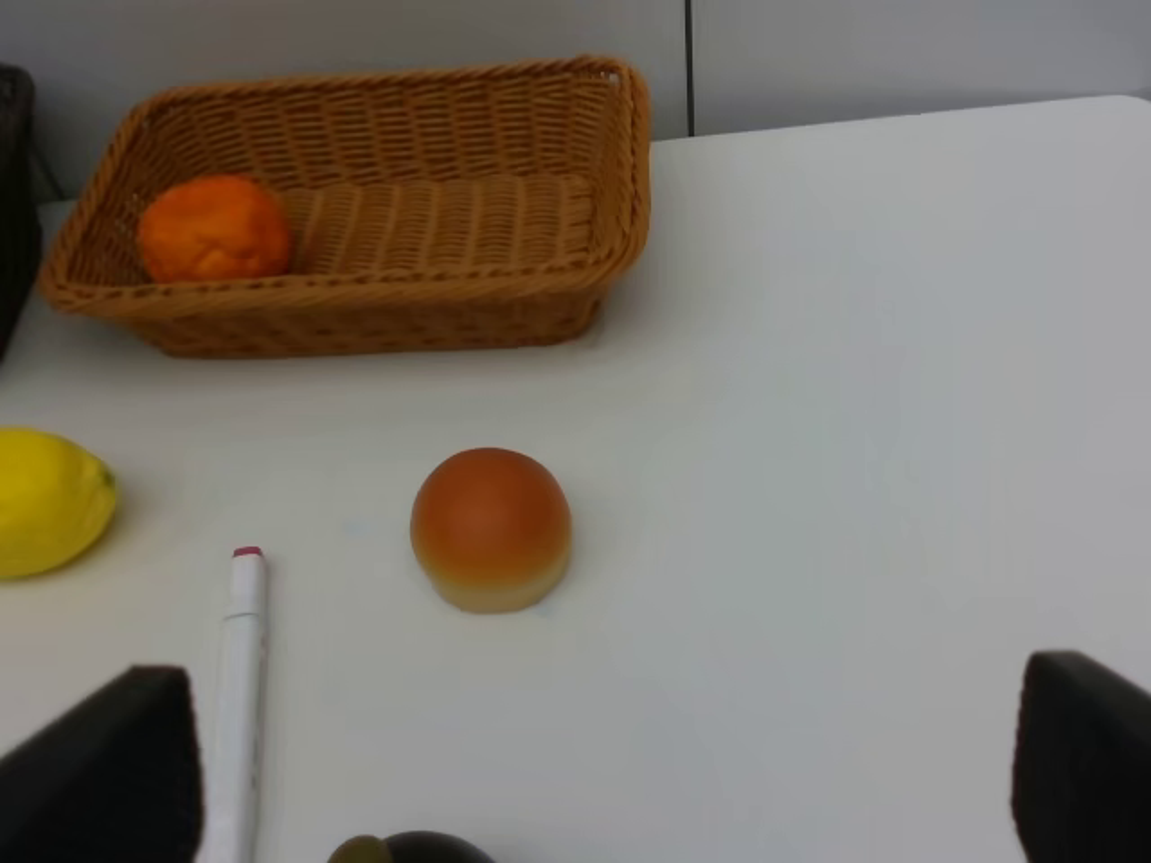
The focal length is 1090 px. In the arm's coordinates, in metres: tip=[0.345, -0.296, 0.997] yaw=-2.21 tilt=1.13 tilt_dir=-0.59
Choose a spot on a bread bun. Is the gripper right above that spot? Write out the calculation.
Bread bun: at (491, 529)
Where the gripper would land: below the picture
Error right in the picture ≈ -0.047 m
Error up in the picture ≈ 0.188 m
Picture right, in the arm's axes = (cos(yaw), sin(yaw)) = (cos(-2.21), sin(-2.21)) = (-0.597, -0.803)
Picture up, in the arm's axes = (-sin(yaw), cos(yaw)) = (0.803, -0.597)
Move = error right * picture right + error up * picture up = -0.047 * (-0.597, -0.803) + 0.188 * (0.803, -0.597) = (0.179, -0.074) m
New position = tip + move = (0.345, -0.296) + (0.179, -0.074) = (0.524, -0.370) m
Distance to move = sqrt(0.179^2 + (-0.074)^2) = 0.194 m
Lined up (within 0.02 m)? 0.194 >= 0.02, so no
